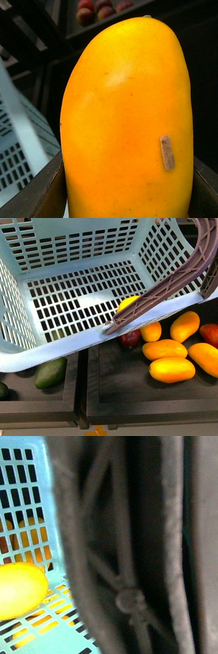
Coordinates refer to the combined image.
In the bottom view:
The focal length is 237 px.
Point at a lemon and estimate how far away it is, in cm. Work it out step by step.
Location: (5, 590)
Edges: (0, 565), (11, 618)
Apparent size = √((11 - 0)² + (618 - 565)²) = 54 px
Physical size ≈ 6.0 cm
Depth = focal length × physical size / apparent size = 237 × 6.0 / 54 = 26.3 cm
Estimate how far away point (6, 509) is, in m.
0.278
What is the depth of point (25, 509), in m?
0.296
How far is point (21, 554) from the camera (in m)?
0.297
